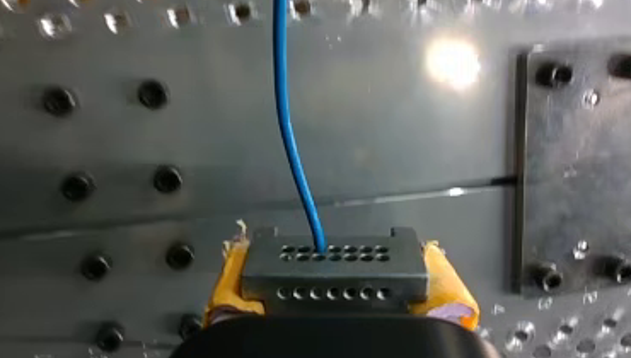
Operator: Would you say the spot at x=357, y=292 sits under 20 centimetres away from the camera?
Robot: yep
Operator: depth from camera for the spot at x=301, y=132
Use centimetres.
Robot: It's roughly 18.5 centimetres from the lens.
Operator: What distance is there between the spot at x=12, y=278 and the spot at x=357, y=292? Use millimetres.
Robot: Roughly 142 millimetres in a straight line.
